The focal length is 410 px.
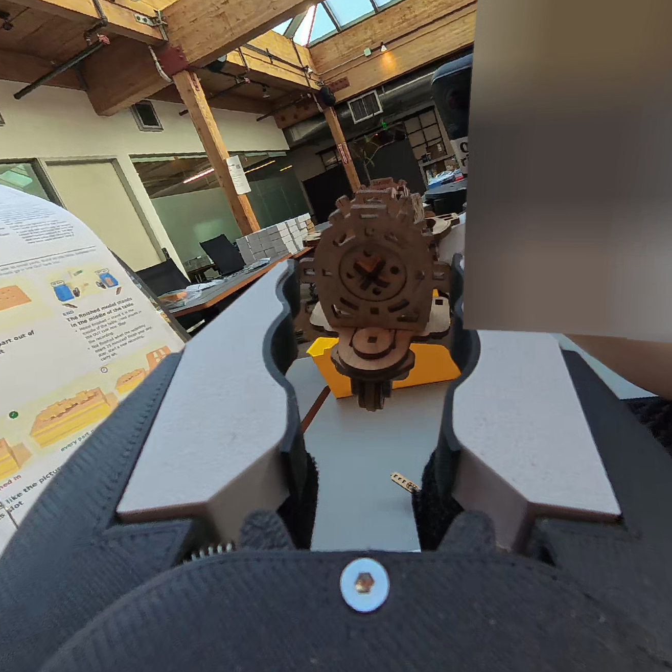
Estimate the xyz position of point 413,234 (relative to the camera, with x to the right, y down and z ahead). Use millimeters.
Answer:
(26, -35, 131)

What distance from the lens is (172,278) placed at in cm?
334.5

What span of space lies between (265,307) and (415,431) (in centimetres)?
49.8

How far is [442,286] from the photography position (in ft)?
0.46

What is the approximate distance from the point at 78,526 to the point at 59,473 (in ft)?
0.04

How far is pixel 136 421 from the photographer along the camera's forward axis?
0.270 feet

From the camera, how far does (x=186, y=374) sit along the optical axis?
3.60 inches

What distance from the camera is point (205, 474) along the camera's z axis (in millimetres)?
72

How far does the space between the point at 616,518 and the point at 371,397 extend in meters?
0.10

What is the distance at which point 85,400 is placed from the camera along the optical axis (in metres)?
0.45

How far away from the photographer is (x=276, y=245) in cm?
347.5

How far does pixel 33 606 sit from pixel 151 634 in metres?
0.02

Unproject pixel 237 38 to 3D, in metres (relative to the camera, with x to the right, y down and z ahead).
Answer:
(-1.004, -3.133, 4.127)

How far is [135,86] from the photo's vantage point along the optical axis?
4.70m

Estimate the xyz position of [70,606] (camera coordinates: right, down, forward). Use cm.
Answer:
(-3.3, 3.3, 5.9)

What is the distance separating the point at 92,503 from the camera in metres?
0.07

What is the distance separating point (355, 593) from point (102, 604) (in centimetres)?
3.2
